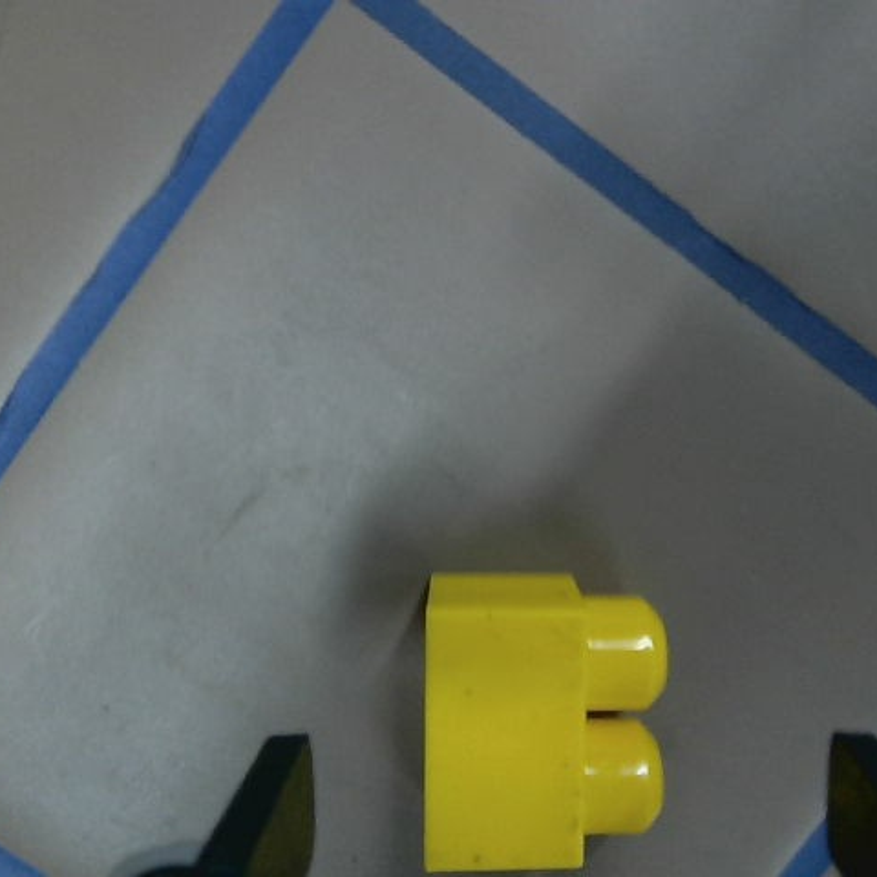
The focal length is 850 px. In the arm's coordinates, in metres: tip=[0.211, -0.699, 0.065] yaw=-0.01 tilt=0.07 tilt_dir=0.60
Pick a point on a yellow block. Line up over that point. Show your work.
Yellow block: pixel (528, 653)
Spot straight below the gripper: (560, 689)
Offset right in the picture ≈ -0.007 m
Offset up in the picture ≈ 0.009 m
Picture right, in the arm's axes = (cos(yaw), sin(yaw)) = (cos(-0.01), sin(-0.01)) = (1.000, -0.010)
Picture up, in the arm's axes = (-sin(yaw), cos(yaw)) = (0.010, 1.000)
Move = offset right · picture right + offset up · picture up = -0.007 · (1.000, -0.010) + 0.009 · (0.010, 1.000) = (-0.007, 0.009) m
New position = tip + move = (0.211, -0.699) + (-0.007, 0.009) = (0.204, -0.690) m
Distance to move = √((-0.007)² + 0.009²) = 0.011 m
Already lined up (within 0.02 m)? 0.011 < 0.02, so yes
